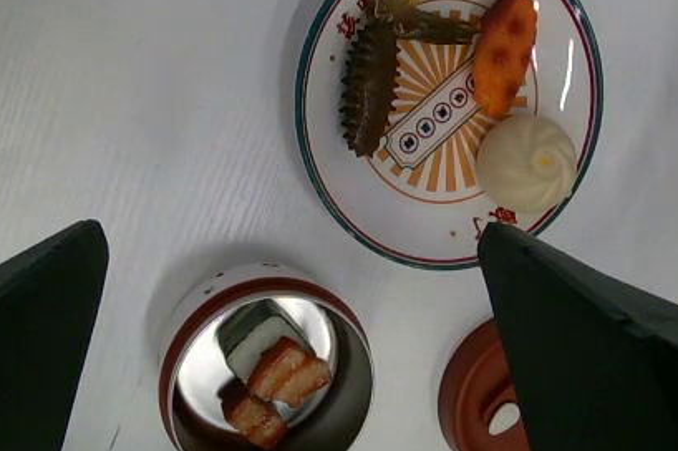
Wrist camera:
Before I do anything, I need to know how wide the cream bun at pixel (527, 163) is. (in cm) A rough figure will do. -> 6 cm
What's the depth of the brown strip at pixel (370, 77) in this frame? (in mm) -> 357 mm
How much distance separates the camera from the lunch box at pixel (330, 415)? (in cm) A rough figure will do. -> 37 cm
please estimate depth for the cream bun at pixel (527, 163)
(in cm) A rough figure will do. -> 37 cm
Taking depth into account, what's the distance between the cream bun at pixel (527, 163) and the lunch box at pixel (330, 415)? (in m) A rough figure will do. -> 0.18 m
